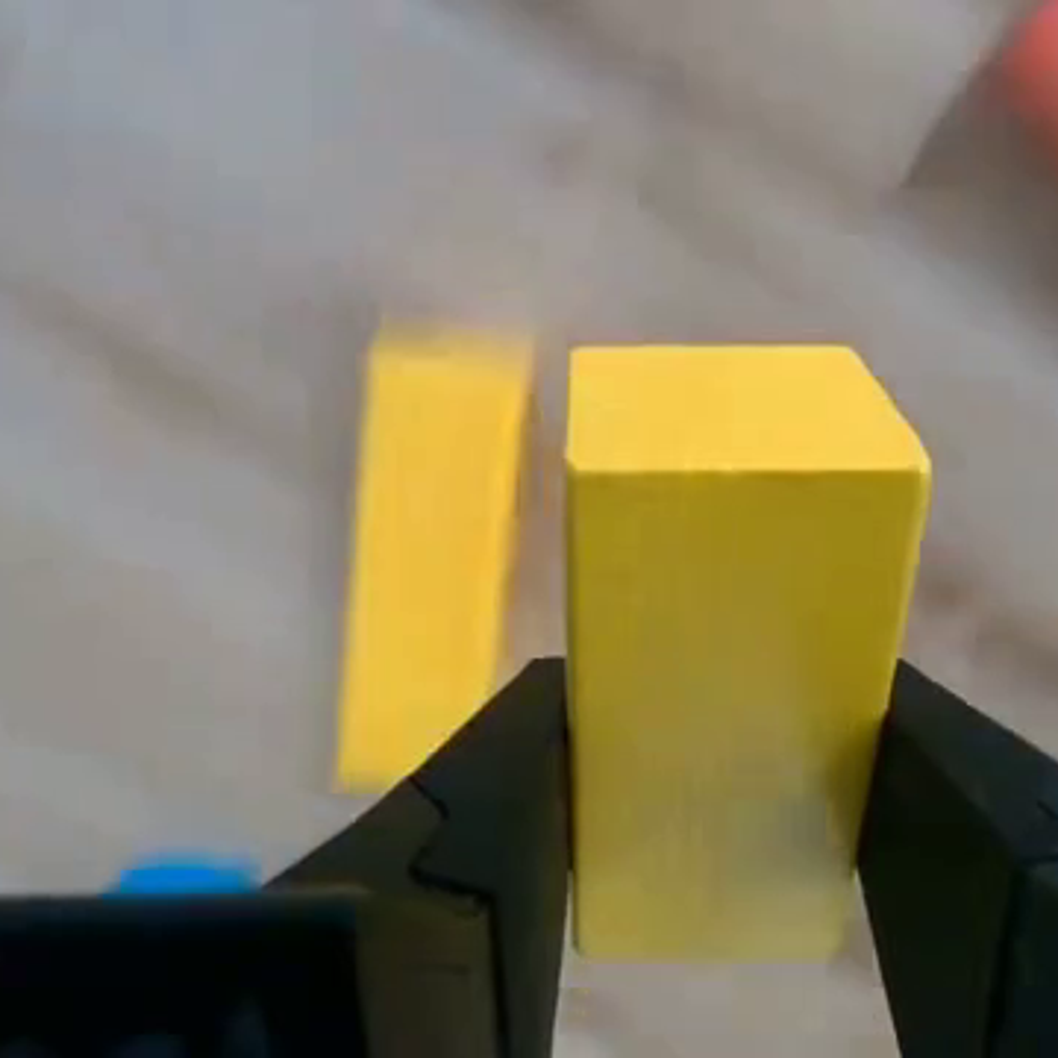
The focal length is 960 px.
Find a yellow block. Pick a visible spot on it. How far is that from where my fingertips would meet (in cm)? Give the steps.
Where the fingertips would meet: at (699, 696), depth ≈ 10.9 cm
Yellow block: at (745, 454), depth ≈ 7.6 cm
Ahead = object depth - fingertip depth = 7.6 - 10.9 = -3.3 cm
Right of the fingertips ≈ 0.0 cm
Down from the fingertips ≈ -2.5 cm
Total distance = sqrt(ahead^2 + right^2 + down^2) = sqrt((-3.3)^2 + 0.0^2 + (-2.5)^2) = 4.1 cm
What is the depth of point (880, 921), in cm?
8.6
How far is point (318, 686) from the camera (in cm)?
21.2
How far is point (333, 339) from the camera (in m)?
0.196
